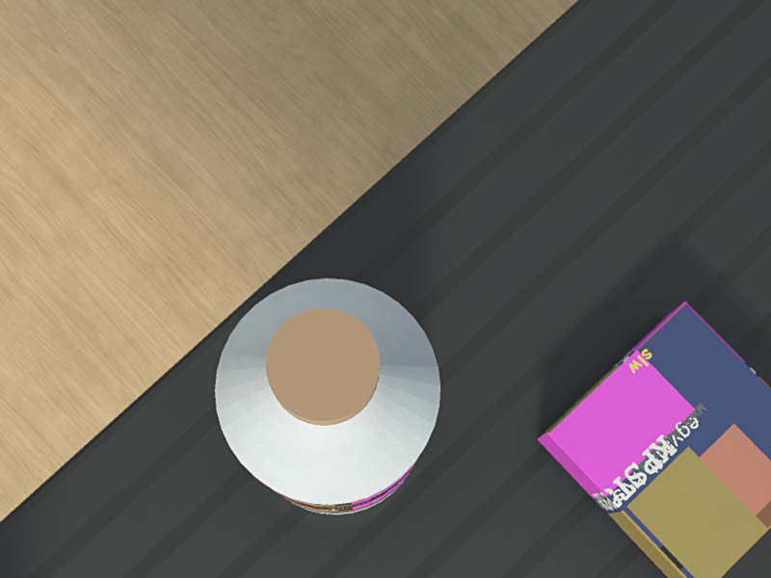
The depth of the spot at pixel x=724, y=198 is 0.528 m.
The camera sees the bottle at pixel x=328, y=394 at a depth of 0.338 m.
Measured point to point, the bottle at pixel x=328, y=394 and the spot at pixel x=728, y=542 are 0.205 m apart.
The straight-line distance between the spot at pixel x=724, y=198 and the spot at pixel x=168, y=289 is 1.008 m.
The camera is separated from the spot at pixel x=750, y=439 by 0.481 m.
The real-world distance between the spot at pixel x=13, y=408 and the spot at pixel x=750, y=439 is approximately 1.098 m.
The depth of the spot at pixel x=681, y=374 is 0.485 m.
